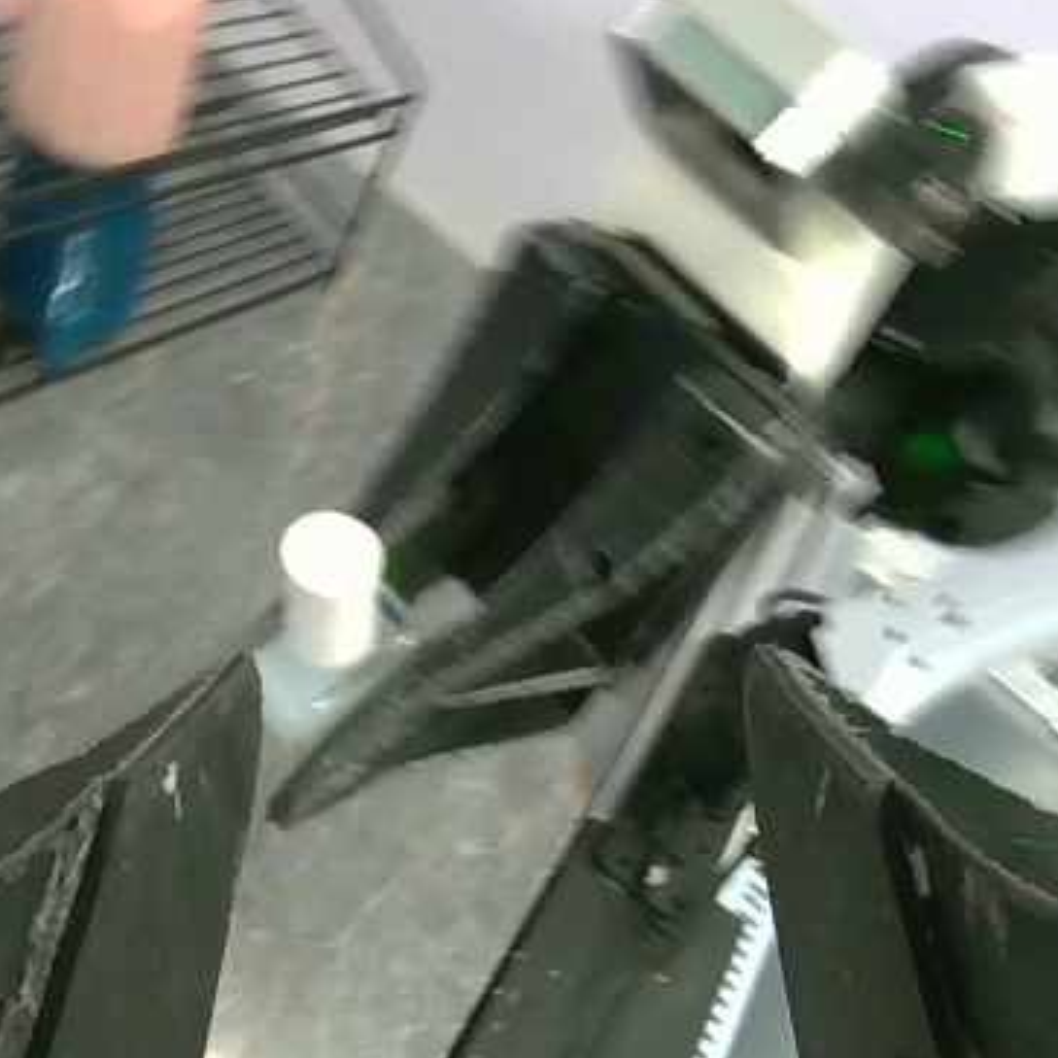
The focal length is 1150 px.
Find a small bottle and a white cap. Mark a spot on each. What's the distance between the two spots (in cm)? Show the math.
Small bottle: pixel (345, 636), depth ≈ 20.4 cm
White cap: pixel (333, 558), depth ≈ 19.1 cm
Difference across the image ≈ 1.4 cm
Depth difference = 20.4 - 19.1 = 1.3 cm
Straight-line distance = √(difference across the image² + depth difference²) = √(1.4² + 1.3²) = 1.9 cm
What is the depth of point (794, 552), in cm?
76.6
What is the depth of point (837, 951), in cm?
10.8
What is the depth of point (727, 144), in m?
0.201
